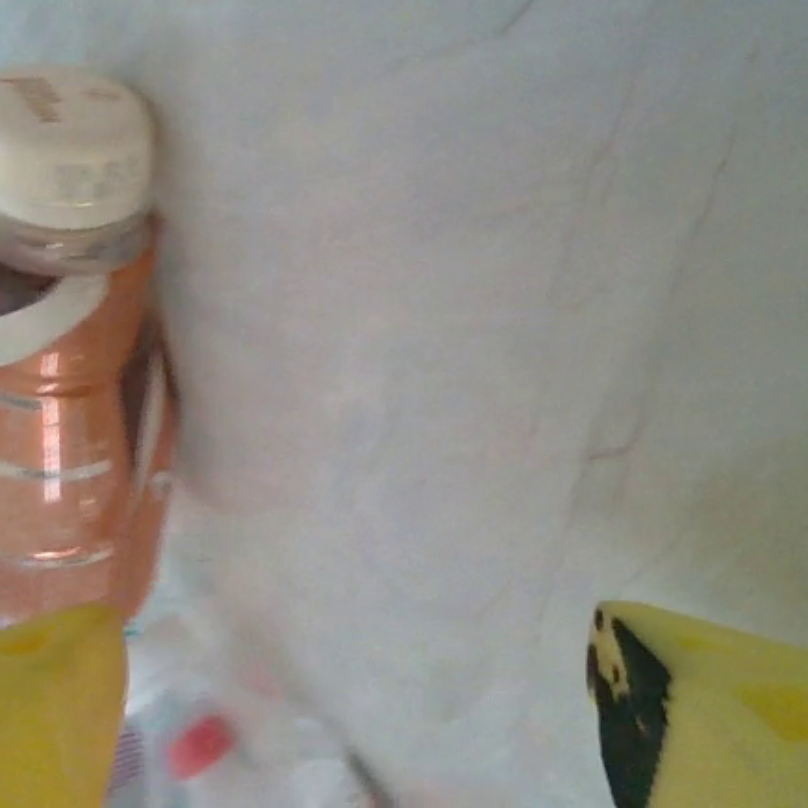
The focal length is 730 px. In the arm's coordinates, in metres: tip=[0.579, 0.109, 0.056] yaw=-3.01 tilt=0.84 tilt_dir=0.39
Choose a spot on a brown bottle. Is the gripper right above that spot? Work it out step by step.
Brown bottle: pixel (58, 456)
Where the gripper would land: (524, 495)
Gap right in the image ≈ -0.092 m
Gap up in the image ≈ -0.029 m (measured in the arm's xy plane; from this camera angle, the point appears above the landing spot)
Image right, in the arm's axes = (cos(yaw), sin(yaw)) = (cos(-3.01), sin(-3.01)) = (-0.991, -0.131)
Image up, in the arm's axes = (-sin(yaw), cos(yaw)) = (0.131, -0.991)
Move = gap right * image right + gap up * image up = -0.092 * (-0.991, -0.131) + (-0.029) * (0.131, -0.991) = (0.087, 0.041) m
New position = tip + move = (0.579, 0.109) + (0.087, 0.041) = (0.666, 0.150) m
Length of the move = sqrt(0.087^2 + 0.041^2) = 0.096 m
Lined up (within 0.02 m)? 0.096 >= 0.02, so no
